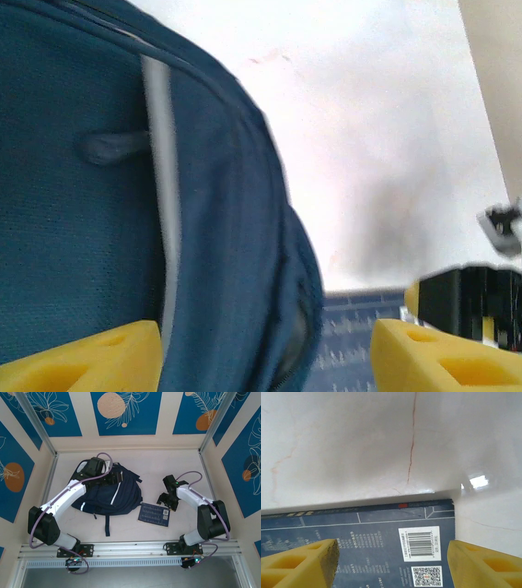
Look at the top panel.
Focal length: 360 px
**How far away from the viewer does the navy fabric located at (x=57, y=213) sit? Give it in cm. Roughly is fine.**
Approximately 15 centimeters.

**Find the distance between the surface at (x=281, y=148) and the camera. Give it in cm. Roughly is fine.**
36 centimeters or so.

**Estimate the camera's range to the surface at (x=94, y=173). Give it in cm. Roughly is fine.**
About 16 centimeters from the camera.

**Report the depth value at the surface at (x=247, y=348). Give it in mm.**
Depth: 206 millimeters.

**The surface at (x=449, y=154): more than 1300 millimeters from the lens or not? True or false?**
False.

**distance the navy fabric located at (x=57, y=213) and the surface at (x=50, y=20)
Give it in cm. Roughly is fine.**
8 centimeters or so.

